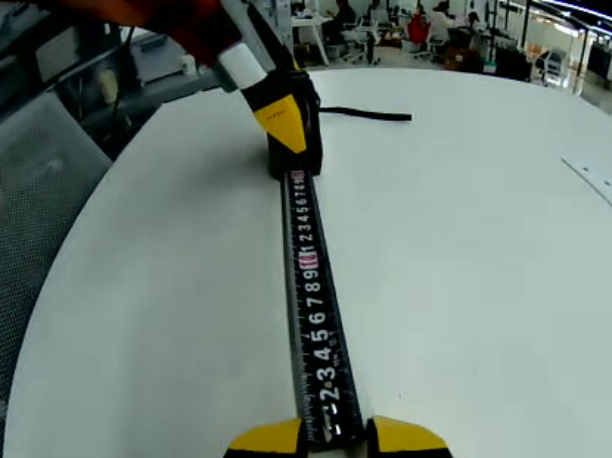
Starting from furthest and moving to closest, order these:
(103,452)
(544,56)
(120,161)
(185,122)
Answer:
(544,56) → (185,122) → (120,161) → (103,452)

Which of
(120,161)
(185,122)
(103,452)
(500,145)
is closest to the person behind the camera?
(103,452)

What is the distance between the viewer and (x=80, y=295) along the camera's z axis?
0.642 ft

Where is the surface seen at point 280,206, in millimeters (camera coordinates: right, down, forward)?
(-20, -17, 243)

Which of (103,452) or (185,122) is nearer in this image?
(103,452)

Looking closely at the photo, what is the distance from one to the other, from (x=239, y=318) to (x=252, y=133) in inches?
10.38

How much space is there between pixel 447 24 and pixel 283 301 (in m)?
5.473

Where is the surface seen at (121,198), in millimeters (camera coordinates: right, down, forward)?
(-201, -40, 297)

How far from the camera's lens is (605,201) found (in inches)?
8.89

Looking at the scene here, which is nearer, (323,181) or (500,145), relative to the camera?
(323,181)

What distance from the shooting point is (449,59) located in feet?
12.626

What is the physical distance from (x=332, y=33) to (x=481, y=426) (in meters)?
5.022

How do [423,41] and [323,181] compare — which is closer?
[323,181]

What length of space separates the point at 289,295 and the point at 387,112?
0.320 metres

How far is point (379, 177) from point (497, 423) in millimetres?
211

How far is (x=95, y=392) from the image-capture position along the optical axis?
0.135m

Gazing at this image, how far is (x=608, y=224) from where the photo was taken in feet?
0.647

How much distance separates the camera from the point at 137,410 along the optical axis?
0.128 m

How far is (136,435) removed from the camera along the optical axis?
117mm

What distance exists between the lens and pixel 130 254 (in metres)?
0.223

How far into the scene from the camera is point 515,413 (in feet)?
0.342

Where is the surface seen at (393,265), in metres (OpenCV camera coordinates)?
(0.053, 0.022, 0.185)

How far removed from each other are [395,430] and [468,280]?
0.119 meters
